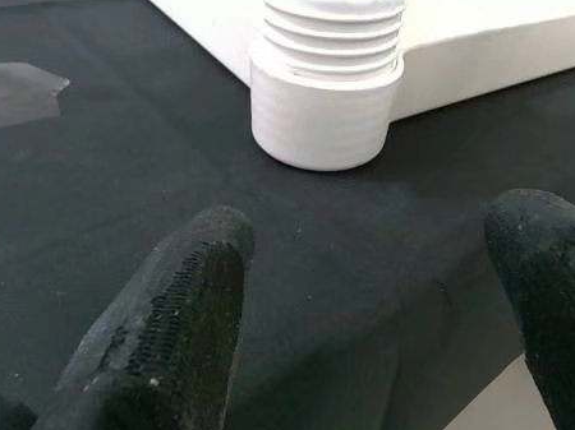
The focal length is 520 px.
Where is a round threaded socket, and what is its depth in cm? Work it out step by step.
Pixel: (325, 107)
Opposite edges: (252, 109), (388, 116)
Size in the image = √((388 - 252)² + (116 - 109)²) = 136 px
Real size ≈ 5.1 cm
Depth = focal length · real size / size in the image = 520 · 5.1 / 136 = 19.5 cm
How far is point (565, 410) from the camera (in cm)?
7.3
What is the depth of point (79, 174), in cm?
18.6
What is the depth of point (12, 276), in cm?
14.2
